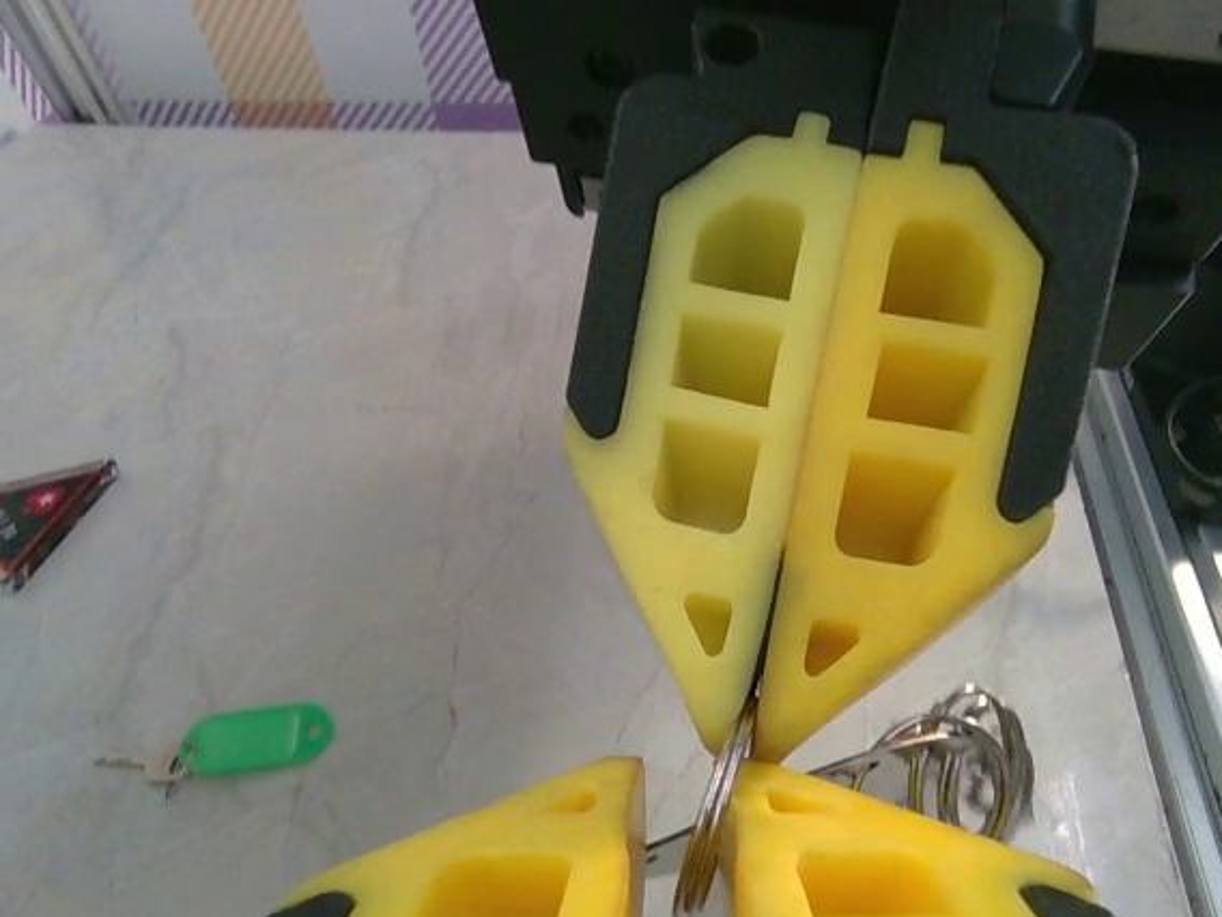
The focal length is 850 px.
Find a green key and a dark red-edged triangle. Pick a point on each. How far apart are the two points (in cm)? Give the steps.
Green key: pixel (285, 735), depth ≈ 28.7 cm
Dark red-edged triangle: pixel (46, 504), depth ≈ 35.9 cm
Difference in the image plane ≈ 15.7 cm
Depth difference = 35.9 − 28.7 = 7.2 cm
Total distance = √(difference in the image plane² + depth difference²) = √(15.7² + 7.2²) = 17.3 cm
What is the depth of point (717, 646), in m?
0.087
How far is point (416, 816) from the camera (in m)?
0.272
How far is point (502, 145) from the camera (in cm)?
59.0
